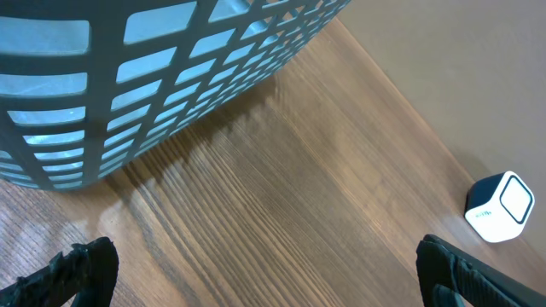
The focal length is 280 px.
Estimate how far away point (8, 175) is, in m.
0.176
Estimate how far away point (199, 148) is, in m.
0.320
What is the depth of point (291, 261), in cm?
31.9
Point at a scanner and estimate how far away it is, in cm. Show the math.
Pixel: (500, 205)
Opposite edges: (474, 230), (525, 183)
Apparent size = sqrt((525 - 474)^2 + (230 - 183)^2) = 69 px
True size: about 14.1 cm
Distance from the camera = focal length * true size / apparent size = 280 * 14.1 / 69 = 57.2 cm
